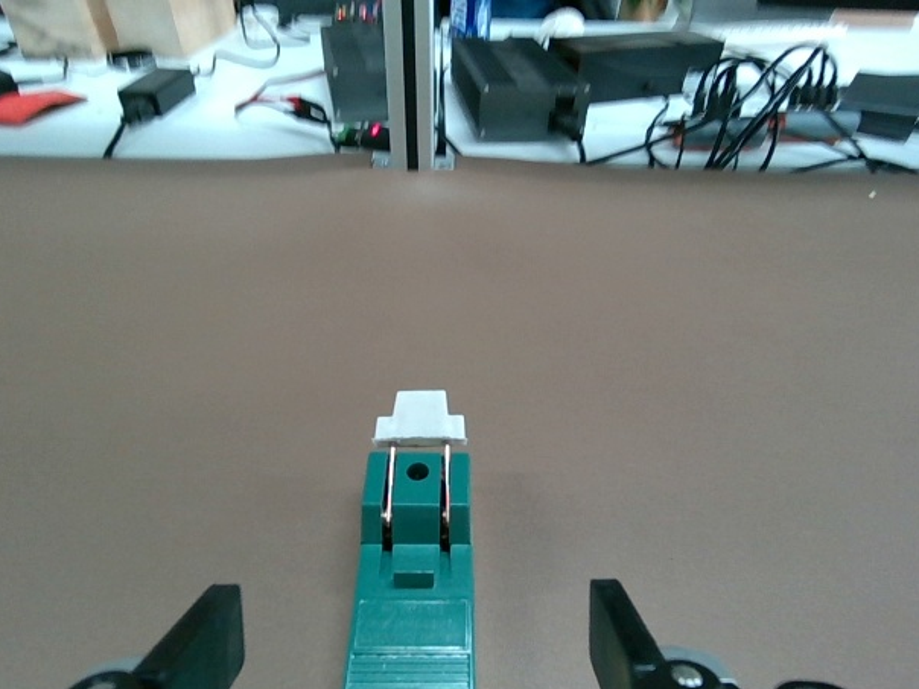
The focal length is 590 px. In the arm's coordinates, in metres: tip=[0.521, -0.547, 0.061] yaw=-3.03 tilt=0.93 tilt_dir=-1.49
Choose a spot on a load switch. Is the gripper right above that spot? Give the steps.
Load switch: pixel (414, 601)
Where the gripper would land: (422, 654)
Error right in the image ≈ -0.003 m
Error up in the image ≈ 0.018 m
Image right, in the arm's axes = (cos(yaw), sin(yaw)) = (cos(-3.03), sin(-3.03)) = (-0.994, -0.111)
Image up, in the arm's axes = (-sin(yaw), cos(yaw)) = (0.111, -0.994)
Move = error right × image right + error up × image up = -0.003 × (-0.994, -0.111) + 0.018 × (0.111, -0.994) = (0.005, -0.018) m
Goal = tip + move = (0.521, -0.547) + (0.005, -0.018) = (0.526, -0.565) m
Distance to move = √(0.005² + (-0.018)²) = 0.019 m
Lined up (within 0.02 m)? 0.019 < 0.02, so yes
